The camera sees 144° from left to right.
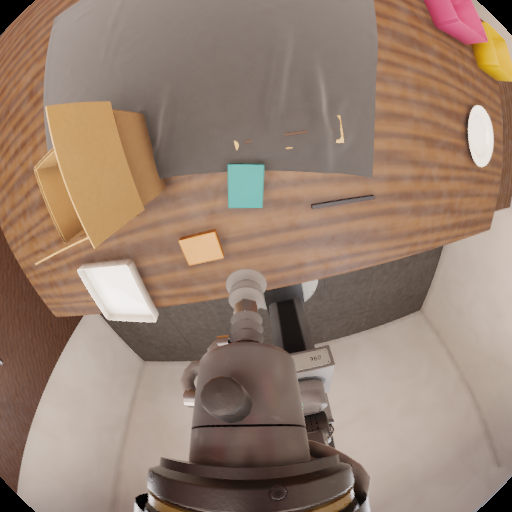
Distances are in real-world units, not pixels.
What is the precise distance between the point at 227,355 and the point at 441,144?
0.662m

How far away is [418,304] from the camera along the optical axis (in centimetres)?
177.9

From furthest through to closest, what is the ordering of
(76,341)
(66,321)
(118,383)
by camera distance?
(118,383)
(76,341)
(66,321)

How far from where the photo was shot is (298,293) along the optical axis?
117.5cm

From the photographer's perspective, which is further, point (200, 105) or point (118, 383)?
point (118, 383)

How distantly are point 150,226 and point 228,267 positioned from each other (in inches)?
8.53

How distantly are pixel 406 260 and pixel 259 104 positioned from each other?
1.738 metres

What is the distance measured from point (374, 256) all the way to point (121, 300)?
2.574ft

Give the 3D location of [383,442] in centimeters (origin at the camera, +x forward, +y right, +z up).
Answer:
(90.5, 102.6, -150.1)

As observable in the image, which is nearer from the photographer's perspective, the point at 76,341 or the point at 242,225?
the point at 242,225

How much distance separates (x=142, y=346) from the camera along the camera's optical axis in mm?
1923

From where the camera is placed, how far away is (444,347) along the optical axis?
4.398 feet

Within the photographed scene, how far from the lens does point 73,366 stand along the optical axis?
3.567ft

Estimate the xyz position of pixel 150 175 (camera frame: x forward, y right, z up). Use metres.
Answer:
(0.320, -0.194, 0.148)

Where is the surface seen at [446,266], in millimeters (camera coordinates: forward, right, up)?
(1352, 1835, -101)

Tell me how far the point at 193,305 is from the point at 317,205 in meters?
1.410

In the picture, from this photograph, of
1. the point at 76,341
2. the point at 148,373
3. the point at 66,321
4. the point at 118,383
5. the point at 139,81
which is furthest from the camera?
the point at 148,373

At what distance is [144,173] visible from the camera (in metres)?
0.299

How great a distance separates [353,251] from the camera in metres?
0.493

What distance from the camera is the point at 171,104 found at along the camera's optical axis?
0.956 ft

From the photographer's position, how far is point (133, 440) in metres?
1.199

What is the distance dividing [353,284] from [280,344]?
0.909 meters

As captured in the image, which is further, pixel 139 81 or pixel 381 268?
pixel 381 268
